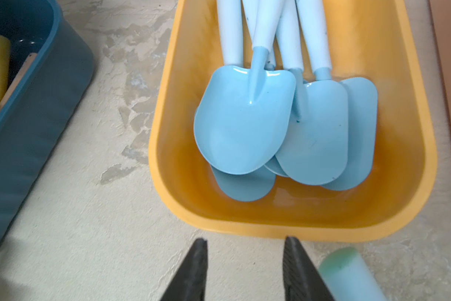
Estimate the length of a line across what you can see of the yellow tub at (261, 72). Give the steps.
Physical size: about 16.5 cm
Opposite edges: (164, 68), (421, 80)
Size in pixels = sqrt((421 - 164)^2 + (80 - 68)^2) = 257 px
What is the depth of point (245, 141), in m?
0.183
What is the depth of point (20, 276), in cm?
20.5
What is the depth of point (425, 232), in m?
0.176
